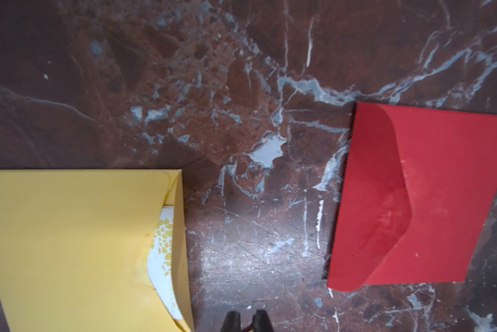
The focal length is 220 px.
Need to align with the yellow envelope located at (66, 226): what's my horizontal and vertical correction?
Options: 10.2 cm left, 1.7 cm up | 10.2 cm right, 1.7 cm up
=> 10.2 cm left, 1.7 cm up
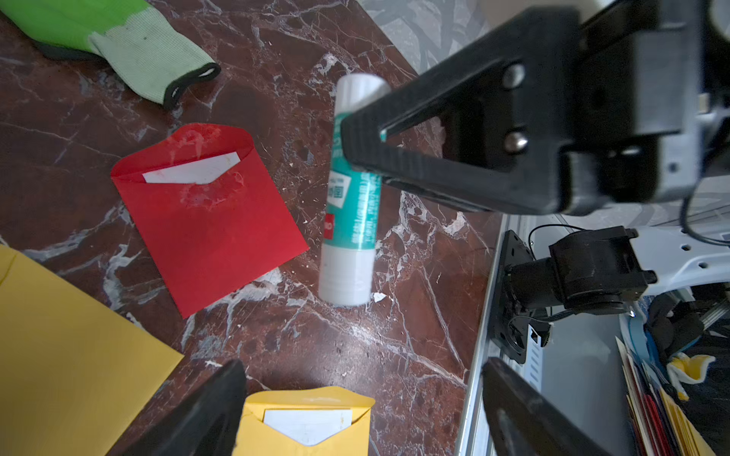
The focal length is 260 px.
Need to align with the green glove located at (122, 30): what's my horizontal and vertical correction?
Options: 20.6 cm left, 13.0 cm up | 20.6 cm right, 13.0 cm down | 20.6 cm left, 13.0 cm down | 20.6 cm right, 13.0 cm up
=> 20.6 cm left, 13.0 cm up
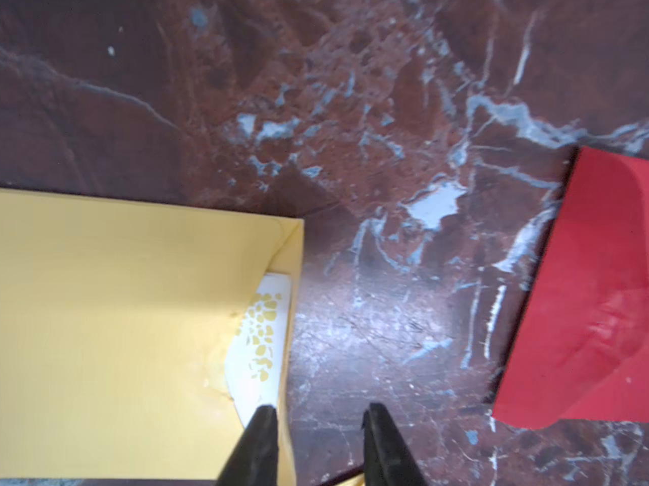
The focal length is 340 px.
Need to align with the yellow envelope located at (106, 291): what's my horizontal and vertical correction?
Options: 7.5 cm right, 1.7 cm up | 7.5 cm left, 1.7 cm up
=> 7.5 cm left, 1.7 cm up
